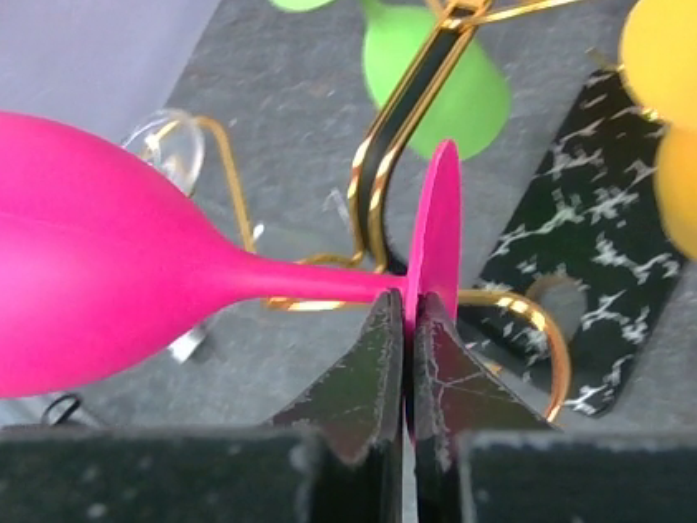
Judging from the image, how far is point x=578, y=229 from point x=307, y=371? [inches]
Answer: I'd say 11.1 in.
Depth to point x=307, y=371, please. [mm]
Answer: The depth is 617 mm.
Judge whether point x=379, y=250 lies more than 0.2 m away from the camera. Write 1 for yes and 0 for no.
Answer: 1
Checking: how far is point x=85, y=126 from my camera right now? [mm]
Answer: Depth: 909 mm.
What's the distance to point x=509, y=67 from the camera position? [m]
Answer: Estimated at 0.598 m.
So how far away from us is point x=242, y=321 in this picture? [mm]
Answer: Close to 683 mm.
